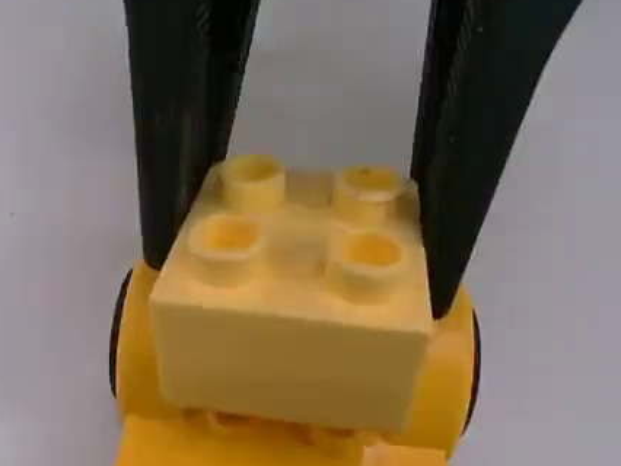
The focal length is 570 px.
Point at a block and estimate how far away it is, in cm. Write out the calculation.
Location: (289, 305)
Edge pixels: (160, 277), (429, 305)
Span in pixels = √((429 - 160)² + (305 - 277)²) = 270 px
True span ≈ 3.2 cm
Distance from the camera = focal length × true span / span in pixels = 570 × 3.2 / 270 = 6.8 cm
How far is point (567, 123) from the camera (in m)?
0.158
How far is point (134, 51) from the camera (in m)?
0.069
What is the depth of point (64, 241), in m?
0.130
